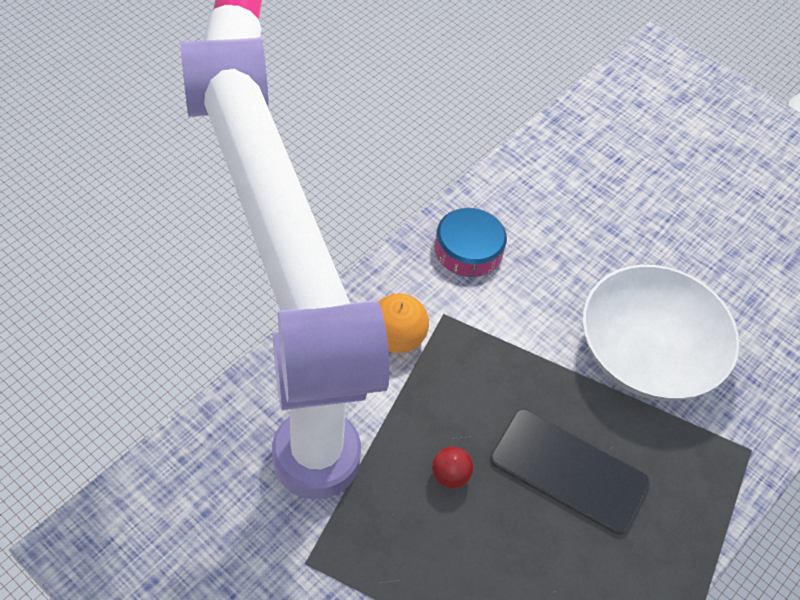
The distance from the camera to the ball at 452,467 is one thousand fifty-six millimetres.
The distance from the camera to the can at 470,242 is one thousand two hundred twenty-nine millimetres.
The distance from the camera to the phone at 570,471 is one thousand one hundred millimetres.
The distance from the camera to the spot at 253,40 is nine hundred seventy millimetres.
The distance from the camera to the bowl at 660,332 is one thousand two hundred sixteen millimetres.
